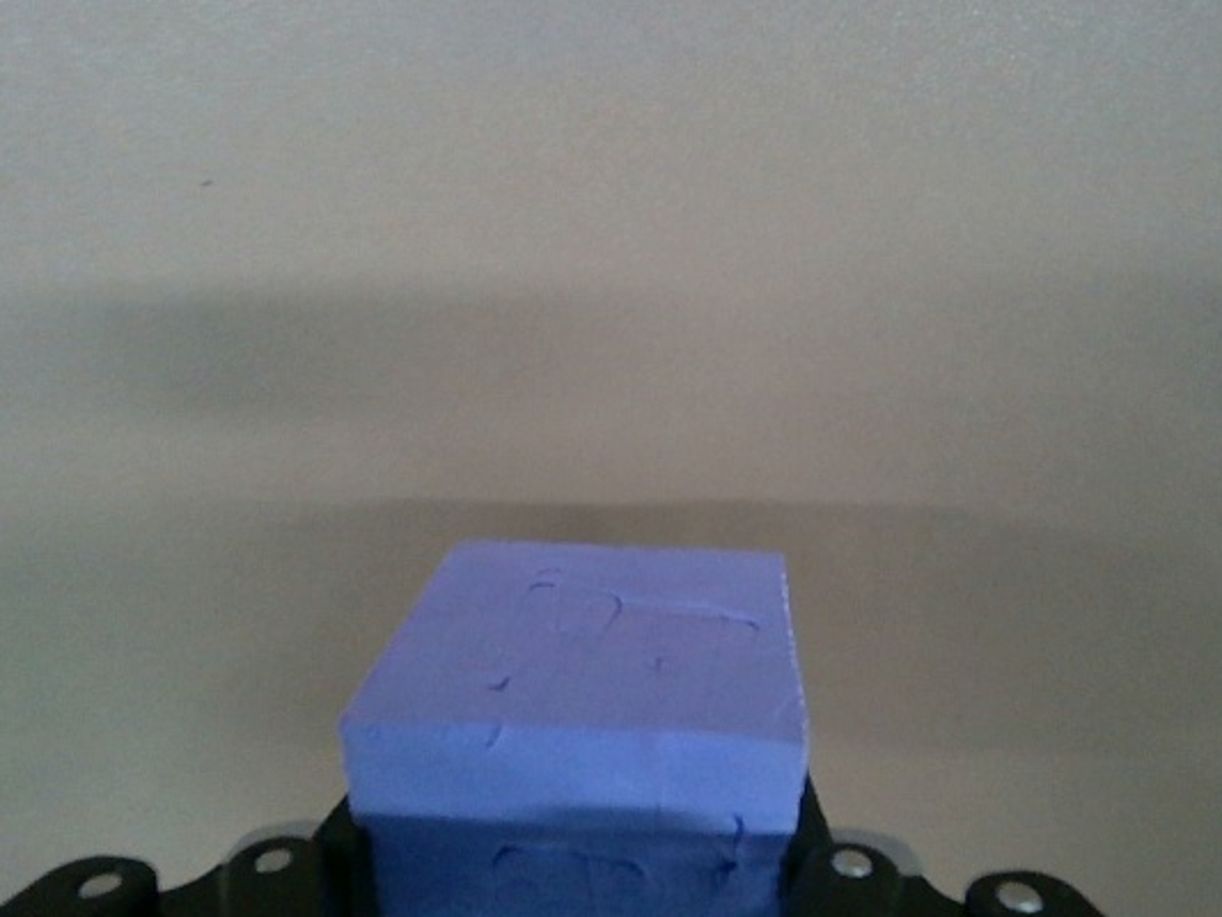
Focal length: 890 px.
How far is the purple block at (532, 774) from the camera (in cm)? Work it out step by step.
True span ≈ 6.1 cm
Edges: (350, 776), (803, 772)
Apparent span = √((803 − 350)² + (776 − 772)²) = 453 px
Distance = focal length × true span / apparent span = 890 × 6.1 / 453 = 12.0 cm
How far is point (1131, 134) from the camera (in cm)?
18.2
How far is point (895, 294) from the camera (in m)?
0.197
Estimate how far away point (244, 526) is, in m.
0.233
